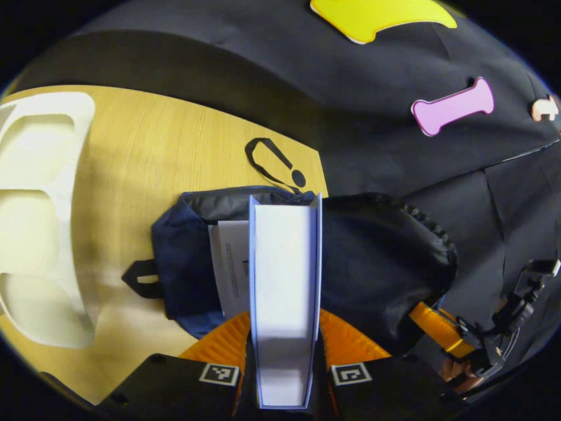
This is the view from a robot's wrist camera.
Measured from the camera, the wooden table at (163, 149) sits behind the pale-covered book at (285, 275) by 206 mm.
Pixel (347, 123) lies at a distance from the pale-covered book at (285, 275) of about 524 mm.
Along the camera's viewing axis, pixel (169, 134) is 331 mm out.
